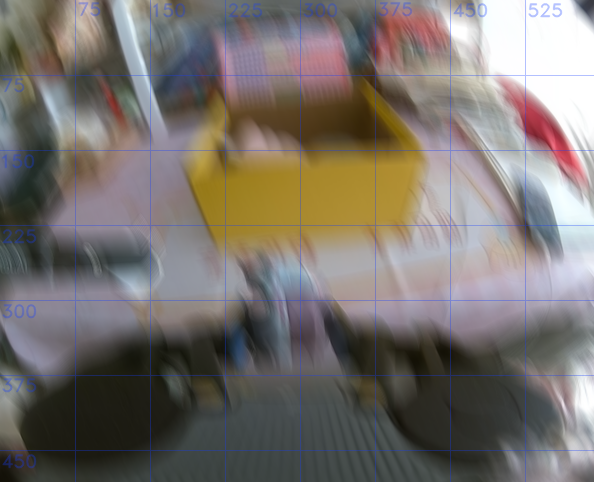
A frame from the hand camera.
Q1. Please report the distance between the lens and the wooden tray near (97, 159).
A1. 19.8 in

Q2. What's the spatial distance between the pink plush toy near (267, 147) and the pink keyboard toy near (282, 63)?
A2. 15.3 in

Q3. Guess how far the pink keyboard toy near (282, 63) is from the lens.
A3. 23.1 in

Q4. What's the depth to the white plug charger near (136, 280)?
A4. 5.5 in

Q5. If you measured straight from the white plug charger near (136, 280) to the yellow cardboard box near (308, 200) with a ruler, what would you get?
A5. 7.6 in

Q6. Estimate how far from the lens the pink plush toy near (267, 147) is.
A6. 14.5 in

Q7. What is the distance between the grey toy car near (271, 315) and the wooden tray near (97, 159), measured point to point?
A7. 24.6 in

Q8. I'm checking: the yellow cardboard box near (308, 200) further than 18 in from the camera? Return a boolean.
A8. false

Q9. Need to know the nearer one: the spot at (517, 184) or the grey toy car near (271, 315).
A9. the grey toy car near (271, 315)

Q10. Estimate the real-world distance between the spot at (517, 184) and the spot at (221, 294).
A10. 19.9 in

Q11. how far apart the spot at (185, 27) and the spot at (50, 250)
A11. 37.7 in

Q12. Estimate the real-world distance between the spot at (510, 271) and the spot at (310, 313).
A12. 12.4 in

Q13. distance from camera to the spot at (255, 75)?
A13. 23.6 in

